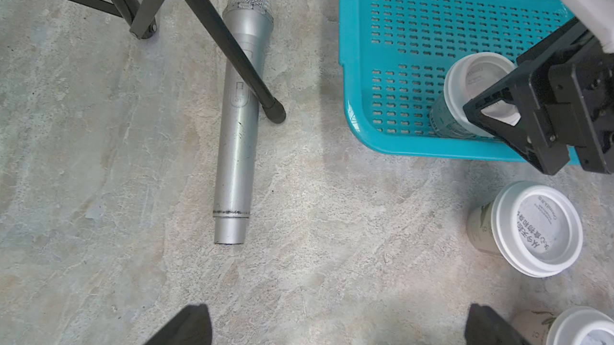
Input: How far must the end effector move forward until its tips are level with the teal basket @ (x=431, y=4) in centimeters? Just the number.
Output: 34.8
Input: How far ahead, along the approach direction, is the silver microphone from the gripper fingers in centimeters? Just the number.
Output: 25.1
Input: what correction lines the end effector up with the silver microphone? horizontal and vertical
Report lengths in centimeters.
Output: 8.6 left, 4.0 up
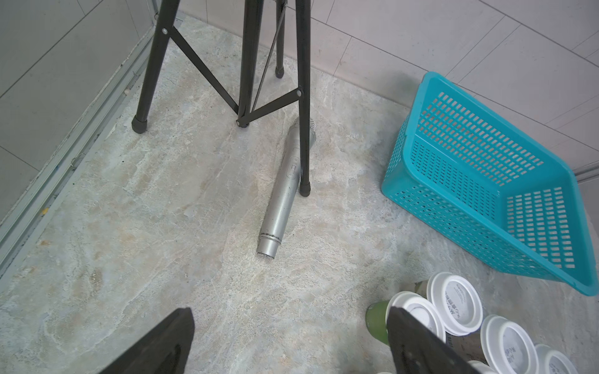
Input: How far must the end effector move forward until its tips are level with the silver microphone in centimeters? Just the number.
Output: 23.0
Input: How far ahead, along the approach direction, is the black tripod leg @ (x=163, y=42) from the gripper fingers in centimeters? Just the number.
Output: 20.1
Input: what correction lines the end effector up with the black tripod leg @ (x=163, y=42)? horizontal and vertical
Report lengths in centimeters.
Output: 13.4 left, 12.2 up
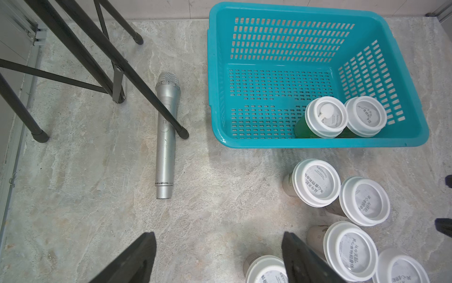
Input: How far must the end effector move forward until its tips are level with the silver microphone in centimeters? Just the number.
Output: 25.7
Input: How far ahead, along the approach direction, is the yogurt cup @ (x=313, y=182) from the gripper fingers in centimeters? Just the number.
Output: 14.1
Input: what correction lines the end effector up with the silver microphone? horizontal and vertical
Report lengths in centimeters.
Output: 10.2 left, 4.7 up
